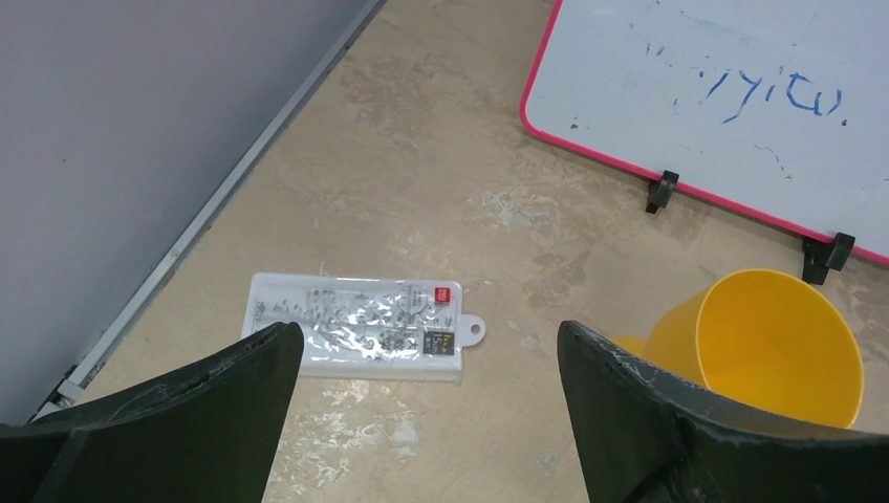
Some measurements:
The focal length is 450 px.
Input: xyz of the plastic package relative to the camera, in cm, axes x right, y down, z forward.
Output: -5.2, 5.9, 36.4
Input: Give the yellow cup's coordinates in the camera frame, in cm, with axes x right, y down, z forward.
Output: 17.7, 4.9, 26.1
